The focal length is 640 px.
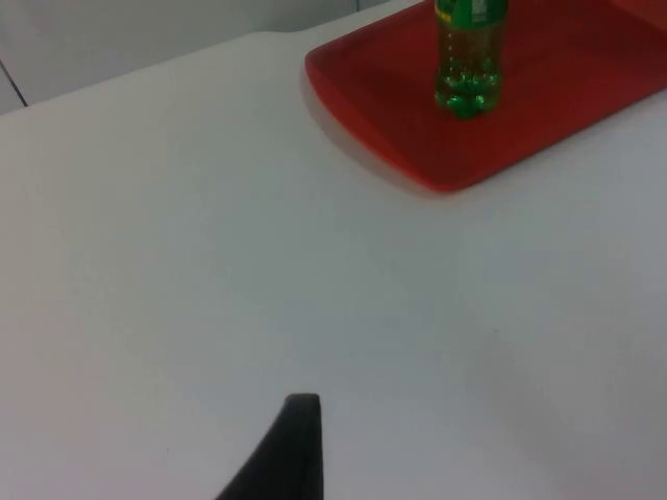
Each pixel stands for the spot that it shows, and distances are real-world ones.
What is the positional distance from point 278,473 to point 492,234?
45.2 cm

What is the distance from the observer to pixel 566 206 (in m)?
0.525

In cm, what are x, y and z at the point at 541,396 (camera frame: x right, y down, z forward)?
(13.4, 8.9, 42.2)

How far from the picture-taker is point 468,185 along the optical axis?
0.549 meters

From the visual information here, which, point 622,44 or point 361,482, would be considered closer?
point 361,482

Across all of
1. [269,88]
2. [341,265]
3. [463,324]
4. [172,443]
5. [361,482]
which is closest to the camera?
[361,482]

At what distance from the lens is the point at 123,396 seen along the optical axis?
457 mm

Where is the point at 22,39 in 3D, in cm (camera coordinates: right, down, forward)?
(-31.7, -22.4, 64.8)

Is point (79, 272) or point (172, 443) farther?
point (79, 272)

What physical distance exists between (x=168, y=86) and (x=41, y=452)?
0.411m

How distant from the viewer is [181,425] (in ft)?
1.434

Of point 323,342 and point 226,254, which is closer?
point 323,342

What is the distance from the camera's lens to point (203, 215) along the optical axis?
0.564 metres

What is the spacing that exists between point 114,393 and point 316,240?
0.638ft

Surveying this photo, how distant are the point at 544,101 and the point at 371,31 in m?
0.207

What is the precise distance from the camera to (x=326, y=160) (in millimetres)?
593

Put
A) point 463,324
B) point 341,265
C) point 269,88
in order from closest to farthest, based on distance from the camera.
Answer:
point 463,324
point 341,265
point 269,88

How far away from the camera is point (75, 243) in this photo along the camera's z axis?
56.0cm

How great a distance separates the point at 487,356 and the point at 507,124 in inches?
9.75

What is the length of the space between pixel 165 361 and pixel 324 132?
0.895 ft

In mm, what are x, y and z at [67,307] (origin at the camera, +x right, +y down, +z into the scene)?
(-216, 37, 514)

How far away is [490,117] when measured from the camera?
1.971ft

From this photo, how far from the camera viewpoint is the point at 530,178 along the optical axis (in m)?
0.550
